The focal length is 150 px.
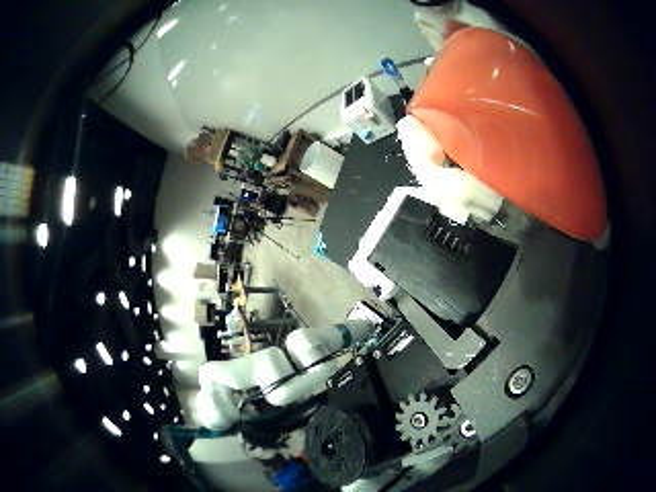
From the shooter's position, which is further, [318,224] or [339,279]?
[318,224]

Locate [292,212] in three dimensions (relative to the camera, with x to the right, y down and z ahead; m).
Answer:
(-0.619, -0.557, 2.792)

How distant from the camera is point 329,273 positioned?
1.767 metres

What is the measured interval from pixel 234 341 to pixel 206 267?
4599 millimetres

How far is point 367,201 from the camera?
583 mm

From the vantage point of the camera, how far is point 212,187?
4452 millimetres

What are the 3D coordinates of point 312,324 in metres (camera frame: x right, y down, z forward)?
(-0.169, 1.046, 1.833)

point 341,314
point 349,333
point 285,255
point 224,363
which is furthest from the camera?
point 285,255

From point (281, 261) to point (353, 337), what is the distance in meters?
2.447

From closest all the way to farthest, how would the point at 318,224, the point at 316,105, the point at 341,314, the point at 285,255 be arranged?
the point at 316,105, the point at 341,314, the point at 318,224, the point at 285,255

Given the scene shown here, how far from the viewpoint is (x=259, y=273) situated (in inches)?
142.27

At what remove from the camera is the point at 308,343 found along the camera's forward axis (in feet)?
1.187

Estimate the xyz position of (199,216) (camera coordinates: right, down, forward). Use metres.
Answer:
(-4.369, -0.913, 4.425)

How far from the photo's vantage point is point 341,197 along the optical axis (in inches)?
27.66

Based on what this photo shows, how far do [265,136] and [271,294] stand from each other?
8.655 ft

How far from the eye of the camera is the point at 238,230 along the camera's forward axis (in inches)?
163.52

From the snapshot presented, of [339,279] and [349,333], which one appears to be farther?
[339,279]

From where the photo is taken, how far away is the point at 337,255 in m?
0.662

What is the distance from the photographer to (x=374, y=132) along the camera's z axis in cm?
53.7

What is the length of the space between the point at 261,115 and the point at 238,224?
364.1cm

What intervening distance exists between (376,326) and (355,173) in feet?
2.116

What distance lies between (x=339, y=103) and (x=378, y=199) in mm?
798

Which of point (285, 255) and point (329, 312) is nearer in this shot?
point (329, 312)
